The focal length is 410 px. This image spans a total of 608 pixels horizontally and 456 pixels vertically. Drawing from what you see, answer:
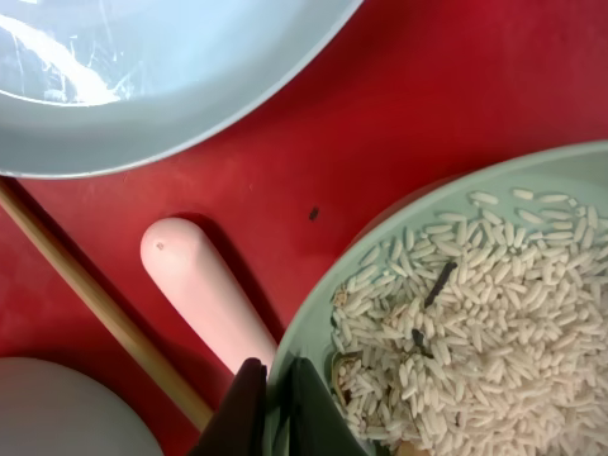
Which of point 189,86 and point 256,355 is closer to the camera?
point 189,86

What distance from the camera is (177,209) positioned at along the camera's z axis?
119mm

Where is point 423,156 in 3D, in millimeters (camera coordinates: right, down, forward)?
(31, -19, 109)

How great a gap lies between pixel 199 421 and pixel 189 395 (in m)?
0.010

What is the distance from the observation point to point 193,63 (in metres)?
0.101

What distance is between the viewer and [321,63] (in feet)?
0.340

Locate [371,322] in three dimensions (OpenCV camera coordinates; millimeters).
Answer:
(18, 25, 110)

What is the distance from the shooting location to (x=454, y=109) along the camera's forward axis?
4.11 inches

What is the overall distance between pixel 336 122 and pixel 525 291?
0.212ft

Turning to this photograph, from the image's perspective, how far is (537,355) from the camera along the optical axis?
0.109 m

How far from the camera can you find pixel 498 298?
10.8 cm

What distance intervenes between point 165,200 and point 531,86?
0.100 meters

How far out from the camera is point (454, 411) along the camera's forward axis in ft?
0.363

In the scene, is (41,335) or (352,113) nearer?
(352,113)

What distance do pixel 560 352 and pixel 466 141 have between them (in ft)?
0.195

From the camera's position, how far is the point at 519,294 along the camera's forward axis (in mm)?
108

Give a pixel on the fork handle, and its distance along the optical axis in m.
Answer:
[204,298], 0.119 m
